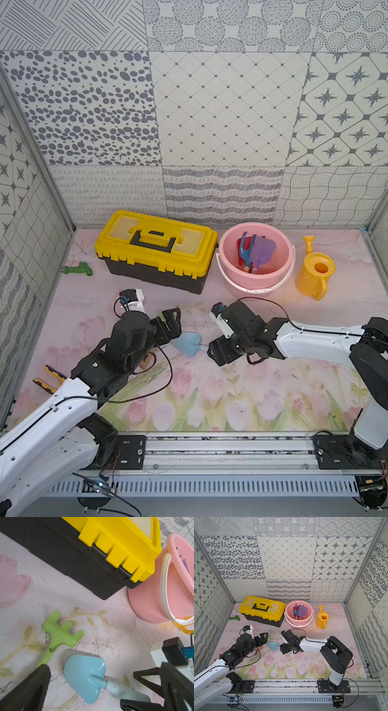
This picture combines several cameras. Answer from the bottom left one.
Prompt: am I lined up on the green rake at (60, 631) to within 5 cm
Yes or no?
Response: No.

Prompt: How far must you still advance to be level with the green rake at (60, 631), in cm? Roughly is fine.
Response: 12

